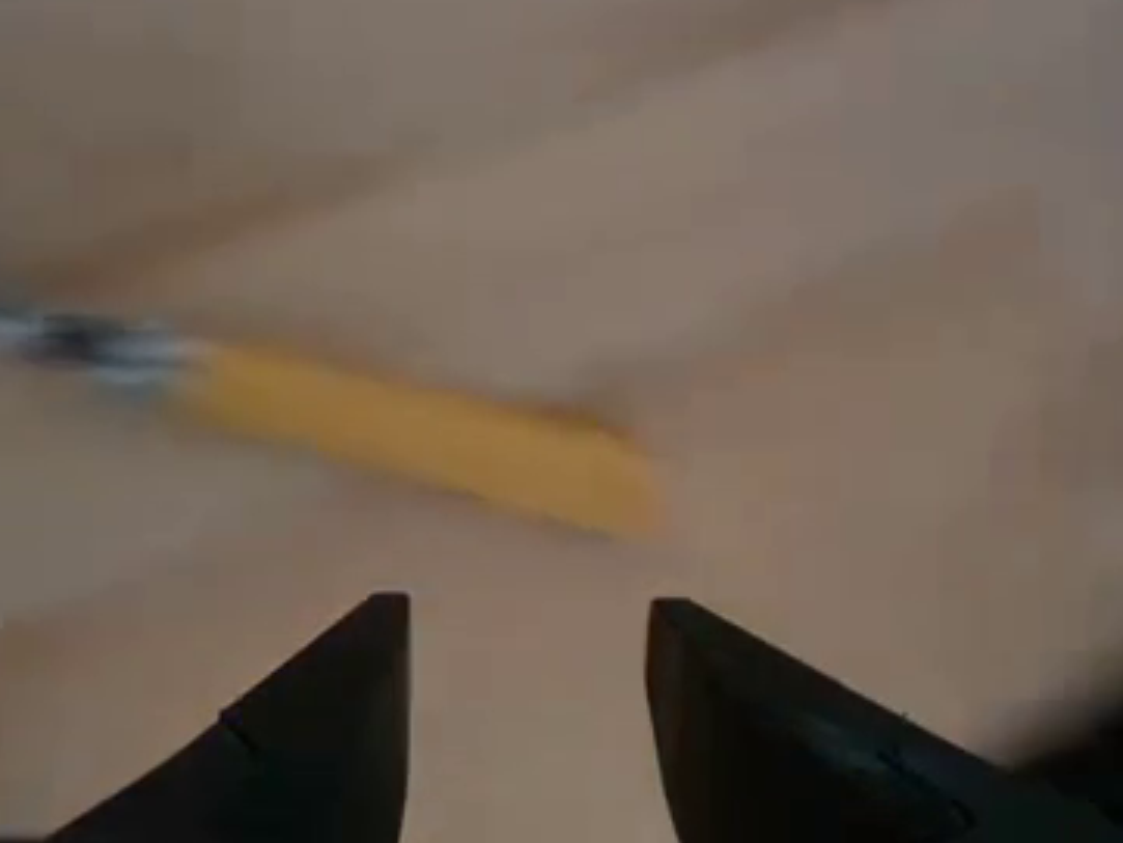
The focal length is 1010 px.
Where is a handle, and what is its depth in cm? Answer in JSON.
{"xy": [536, 461], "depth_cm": 19.1}
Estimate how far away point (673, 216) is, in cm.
18.7
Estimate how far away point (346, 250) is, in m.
0.17
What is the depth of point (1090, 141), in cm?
21.6
